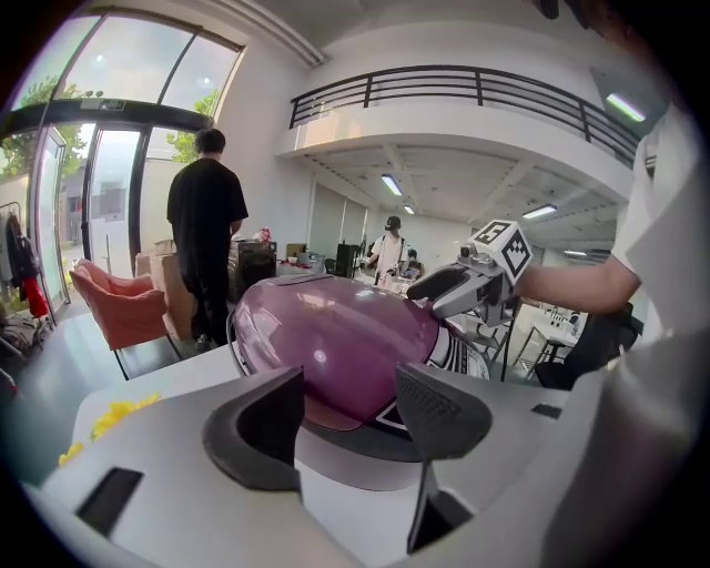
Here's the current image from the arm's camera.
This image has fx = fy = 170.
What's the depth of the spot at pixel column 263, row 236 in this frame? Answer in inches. about 87.2 in
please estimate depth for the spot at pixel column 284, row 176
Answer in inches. about 113.5 in
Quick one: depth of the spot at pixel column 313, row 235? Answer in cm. about 425.1 cm
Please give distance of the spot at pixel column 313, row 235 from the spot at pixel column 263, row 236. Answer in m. about 2.140 m
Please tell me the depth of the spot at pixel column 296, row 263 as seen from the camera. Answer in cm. about 338.7 cm
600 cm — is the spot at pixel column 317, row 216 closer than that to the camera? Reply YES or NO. YES
